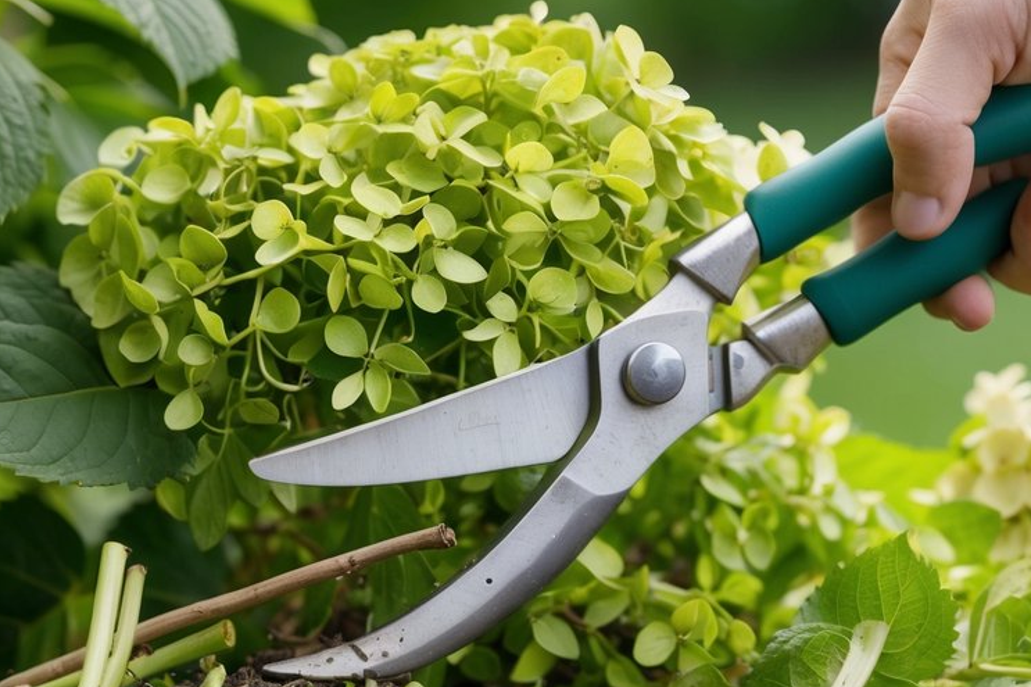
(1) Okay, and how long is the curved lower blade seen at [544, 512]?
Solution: 10.3 cm.
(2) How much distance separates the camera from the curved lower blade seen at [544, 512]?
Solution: 47.1 cm.
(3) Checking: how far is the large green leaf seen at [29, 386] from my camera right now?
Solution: 49.0 cm.
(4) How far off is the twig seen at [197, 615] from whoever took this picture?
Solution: 46.8 cm.
